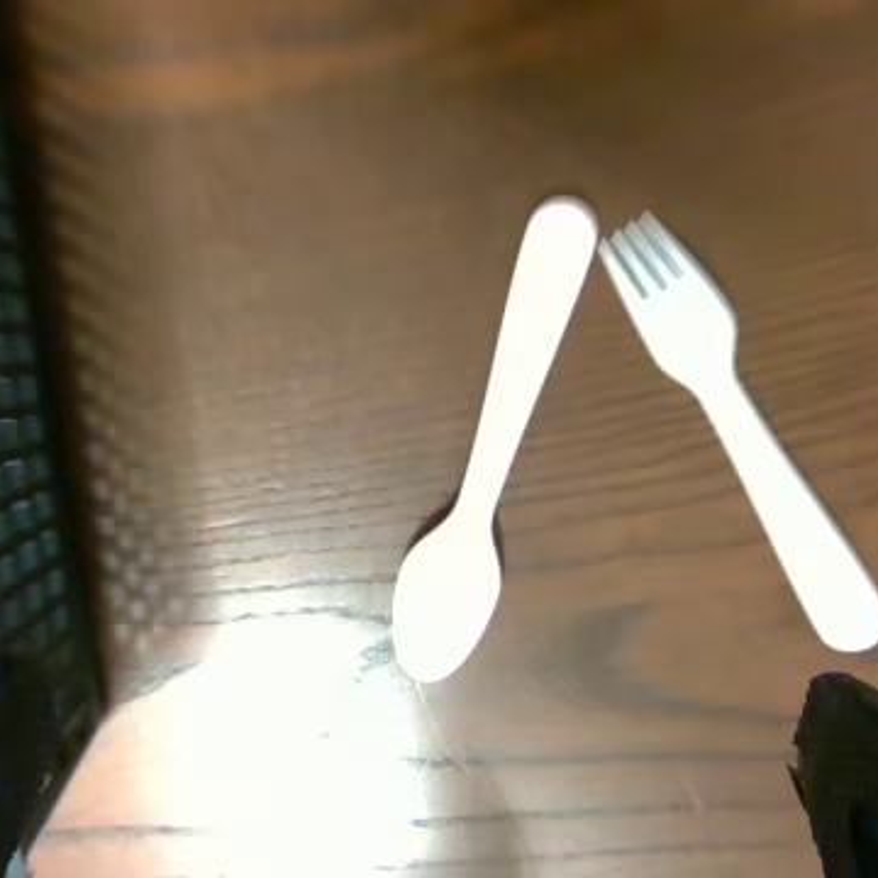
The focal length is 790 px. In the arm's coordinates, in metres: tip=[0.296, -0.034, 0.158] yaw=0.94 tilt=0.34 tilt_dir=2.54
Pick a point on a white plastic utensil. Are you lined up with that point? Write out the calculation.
White plastic utensil: at (452, 571)
Where the gripper would land: (427, 493)
Error right in the image ≈ 0.009 m
Error up in the image ≈ -0.027 m
Image right, in the arm's axes = (cos(yaw), sin(yaw)) = (cos(0.94), sin(0.94)) = (0.590, 0.808)
Image up, in the arm's axes = (-sin(yaw), cos(yaw)) = (-0.808, 0.590)
Move = error right × image right + error up × image up = 0.009 × (0.590, 0.808) + (-0.027) × (-0.808, 0.590) = (0.027, -0.009) m
Goal = tip + move = (0.296, -0.034) + (0.027, -0.009) = (0.323, -0.043) m
Distance to move = √(0.027² + (-0.009)²) = 0.028 m
Lined up (within 0.02 m)? 0.028 ≥ 0.02, so no
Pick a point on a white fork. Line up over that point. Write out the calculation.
White fork: at (684, 318)
Where the gripper would land: (427, 493)
Error right in the image ≈ 0.084 m
Error up in the image ≈ 0.059 m
Image right, in the arm's axes = (cos(yaw), sin(yaw)) = (cos(0.94), sin(0.94)) = (0.590, 0.808)
Image up, in the arm's axes = (-sin(yaw), cos(yaw)) = (-0.808, 0.590)
Move = error right × image right + error up × image up = 0.084 × (0.590, 0.808) + 0.059 × (-0.808, 0.590) = (0.002, 0.103) m
Goal = tip + move = (0.296, -0.034) + (0.002, 0.103) = (0.298, 0.069) m
Distance to move = √(0.002² + 0.103²) = 0.103 m
Already lined up (within 0.02 m)? 0.103 ≥ 0.02, so no
